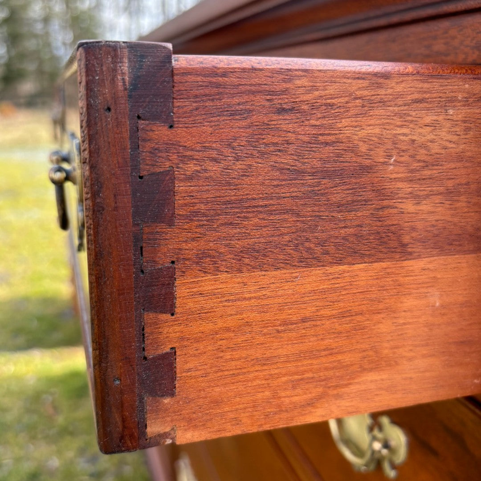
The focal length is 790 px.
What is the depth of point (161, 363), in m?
0.36
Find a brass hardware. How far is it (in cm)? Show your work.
Position in the image: (68, 176)
Edges: (68, 133), (77, 250)
Size in pixels = sqrt((77 - 68)^2 + (250 - 133)^2) = 117 px
Actual size ≈ 6.9 cm
Distance from the camera = focal length * actual size / size in pixels = 790 * 6.9 / 117 = 46.6 cm
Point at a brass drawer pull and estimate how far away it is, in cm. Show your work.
Position in the image: (370, 443)
Edges: (329, 425), (405, 457)
Size in pixels = sqrt((405 - 329)^2 + (457 - 425)^2) = 82 px
Actual size ≈ 4.9 cm
Distance from the camera = focal length * actual size / size in pixels = 790 * 4.9 / 82 = 47.2 cm
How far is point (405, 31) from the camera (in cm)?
44.9
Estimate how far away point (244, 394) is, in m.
0.37
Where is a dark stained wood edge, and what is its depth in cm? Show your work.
Position in the image: (119, 232)
Edges: (122, 44), (128, 448)
Size in pixels = sqrt((128 - 122)^2 + (448 - 44)^2) = 404 px
Actual size ≈ 17.7 cm
Distance from the camera = focal length * actual size / size in pixels = 790 * 17.7 / 404 = 34.6 cm
